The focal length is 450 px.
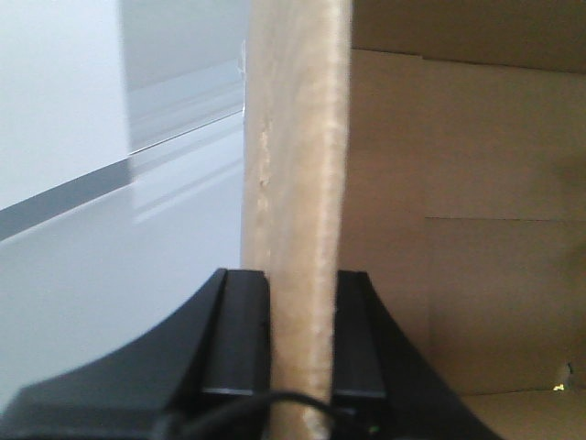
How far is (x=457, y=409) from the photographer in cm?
6.8

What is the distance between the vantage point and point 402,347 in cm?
8.5

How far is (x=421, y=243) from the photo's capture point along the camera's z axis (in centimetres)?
35.1

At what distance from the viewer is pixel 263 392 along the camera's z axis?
76 millimetres

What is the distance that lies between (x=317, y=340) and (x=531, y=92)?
36.9 cm

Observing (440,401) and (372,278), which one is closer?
(440,401)

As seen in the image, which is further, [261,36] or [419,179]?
[419,179]

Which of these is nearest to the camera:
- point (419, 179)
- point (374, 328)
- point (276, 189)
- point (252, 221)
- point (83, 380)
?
point (83, 380)

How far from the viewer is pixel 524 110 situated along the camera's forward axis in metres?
0.370

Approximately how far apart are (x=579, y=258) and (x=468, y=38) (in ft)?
0.675

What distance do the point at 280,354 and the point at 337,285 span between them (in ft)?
0.072

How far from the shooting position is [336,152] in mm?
82

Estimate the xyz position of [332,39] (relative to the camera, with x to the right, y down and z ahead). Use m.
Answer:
(0.009, -0.030, 0.086)

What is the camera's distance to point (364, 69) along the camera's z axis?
14.34 inches

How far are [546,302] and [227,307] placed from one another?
1.122 feet

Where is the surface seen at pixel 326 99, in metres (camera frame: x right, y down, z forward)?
(0.008, -0.019, 0.085)

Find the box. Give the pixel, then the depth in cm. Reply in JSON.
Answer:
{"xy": [293, 183], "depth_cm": 9.2}

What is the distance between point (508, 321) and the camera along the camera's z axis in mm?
351
